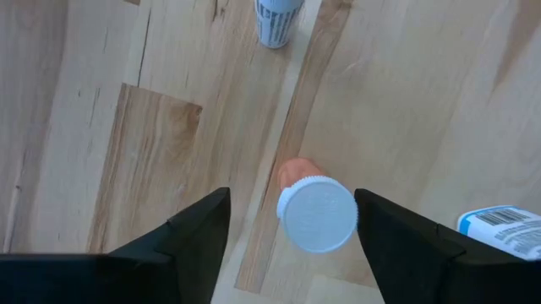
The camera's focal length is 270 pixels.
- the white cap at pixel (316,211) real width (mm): 25
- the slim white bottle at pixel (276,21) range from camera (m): 0.102
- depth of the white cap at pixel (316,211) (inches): 3.5
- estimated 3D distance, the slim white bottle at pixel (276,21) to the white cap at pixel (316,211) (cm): 7.1
